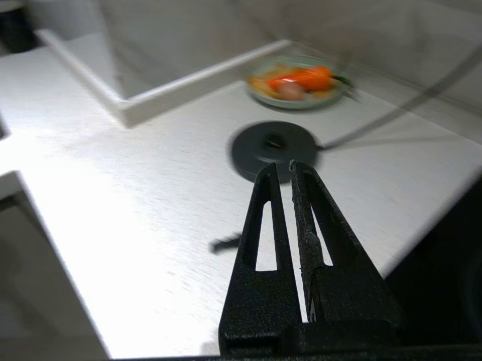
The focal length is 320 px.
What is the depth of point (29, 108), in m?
0.61
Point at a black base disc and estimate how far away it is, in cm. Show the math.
Position in the image: (271, 148)
Edges: (229, 148), (317, 155)
Size in the image = sqrt((317 - 229)^2 + (155 - 148)^2) = 88 px
Actual size ≈ 13.6 cm
Depth = focal length * actual size / size in the image = 320 * 13.6 / 88 = 49.5 cm
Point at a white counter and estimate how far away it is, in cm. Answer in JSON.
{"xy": [141, 190], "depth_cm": 46.0}
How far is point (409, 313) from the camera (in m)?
0.33
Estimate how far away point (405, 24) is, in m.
0.54
